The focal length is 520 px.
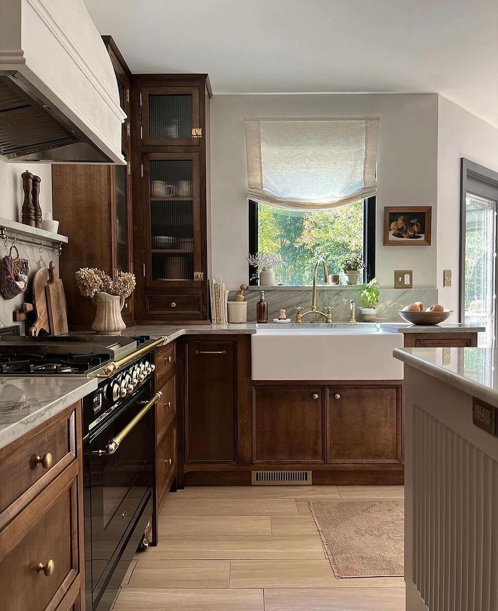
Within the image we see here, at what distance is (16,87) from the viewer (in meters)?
1.48

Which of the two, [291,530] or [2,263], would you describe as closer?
[2,263]

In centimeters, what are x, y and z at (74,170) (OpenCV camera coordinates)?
(-97, -75, 289)

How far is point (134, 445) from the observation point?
2.04 meters

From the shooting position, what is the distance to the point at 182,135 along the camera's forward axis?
3.44 meters

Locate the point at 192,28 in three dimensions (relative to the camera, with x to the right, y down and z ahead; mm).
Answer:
(-301, -1485, 2801)

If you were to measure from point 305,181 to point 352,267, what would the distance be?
28.1 inches

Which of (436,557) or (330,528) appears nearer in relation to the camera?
(436,557)

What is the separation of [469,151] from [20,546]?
4104 millimetres

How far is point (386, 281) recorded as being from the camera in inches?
152

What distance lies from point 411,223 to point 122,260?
82.0 inches

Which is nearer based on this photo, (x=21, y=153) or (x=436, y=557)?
(x=436, y=557)

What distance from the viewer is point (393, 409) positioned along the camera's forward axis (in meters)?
3.13

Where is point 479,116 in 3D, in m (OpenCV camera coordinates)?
(1.85, -1.51, 4.19)

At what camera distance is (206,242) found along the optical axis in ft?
11.4

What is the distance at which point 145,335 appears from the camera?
248cm

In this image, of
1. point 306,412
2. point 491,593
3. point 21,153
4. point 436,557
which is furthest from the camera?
point 306,412

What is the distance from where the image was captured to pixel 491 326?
14.8 feet

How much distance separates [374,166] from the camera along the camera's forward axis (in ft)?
12.4

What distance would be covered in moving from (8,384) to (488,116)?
4.21 metres

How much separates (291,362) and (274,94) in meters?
2.01

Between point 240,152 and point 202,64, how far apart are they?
0.71 m

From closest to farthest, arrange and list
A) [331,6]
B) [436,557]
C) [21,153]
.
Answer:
[436,557], [21,153], [331,6]
